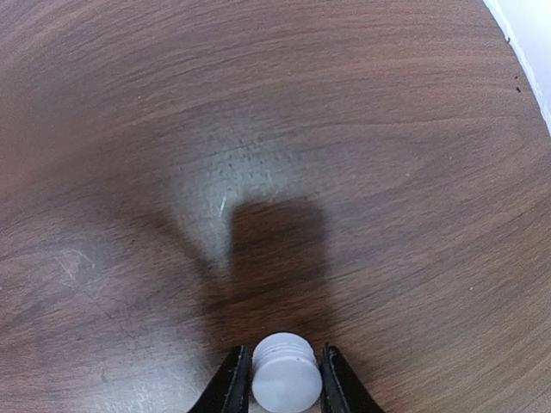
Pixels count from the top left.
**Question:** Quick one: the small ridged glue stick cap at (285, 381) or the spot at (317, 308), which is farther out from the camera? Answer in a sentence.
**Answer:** The spot at (317, 308) lies farther out.

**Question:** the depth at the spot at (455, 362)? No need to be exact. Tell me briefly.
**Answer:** Somewhere near 11 centimetres.

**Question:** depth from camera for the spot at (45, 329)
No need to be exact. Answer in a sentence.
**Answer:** That's 10 centimetres.

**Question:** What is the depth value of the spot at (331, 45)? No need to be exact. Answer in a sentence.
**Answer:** It's 12 centimetres away.

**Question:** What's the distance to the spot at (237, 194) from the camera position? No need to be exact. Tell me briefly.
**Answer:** Somewhere near 11 centimetres.

